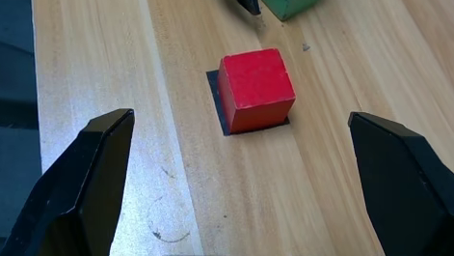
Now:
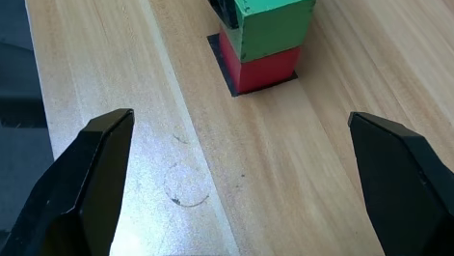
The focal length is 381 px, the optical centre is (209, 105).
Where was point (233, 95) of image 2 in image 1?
[225, 134]
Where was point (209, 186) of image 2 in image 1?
[191, 224]
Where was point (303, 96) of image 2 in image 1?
[292, 142]
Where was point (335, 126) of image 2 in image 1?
[320, 175]
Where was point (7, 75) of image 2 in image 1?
[5, 77]
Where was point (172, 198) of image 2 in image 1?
[153, 231]
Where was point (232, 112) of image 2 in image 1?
[222, 151]
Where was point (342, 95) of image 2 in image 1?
[330, 145]
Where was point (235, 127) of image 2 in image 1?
[223, 166]
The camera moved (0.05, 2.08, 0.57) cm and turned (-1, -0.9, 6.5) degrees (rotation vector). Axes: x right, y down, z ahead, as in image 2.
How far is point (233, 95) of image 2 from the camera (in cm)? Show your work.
Match in image 1: (225, 134)
Lens distortion: small
Without the rotation = (225, 134) rotated by (1, 0.9, -6.5) degrees = (234, 125)
Disparity in y = 125 - 95 = 30 px
Pixels from centre = 125 - 105 = 20 px
Depth = (focal length × move down - pixels from centre × move ahead) / disparity = (381 × 2.08 - 20 × 0.57) / 30 = (792.48 - 11.4) / 30 = 781.08 / 30 = 26.0 cm
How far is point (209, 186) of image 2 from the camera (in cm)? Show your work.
Match in image 1: (191, 224)
Lens distortion: small
Without the rotation = (191, 224) rotated by (1, 0.9, -6.5) degrees = (210, 218)
Disparity in y = 218 - 186 = 32 px
Pixels from centre = 218 - 105 = 113 px
Depth = (focal length × move down - pixels from centre × move ahead) / disparity = (381 × 2.08 - 113 × 0.57) / 32 = (792.48 - 64.41) / 32 = 728.07 / 32 = 22.8 cm
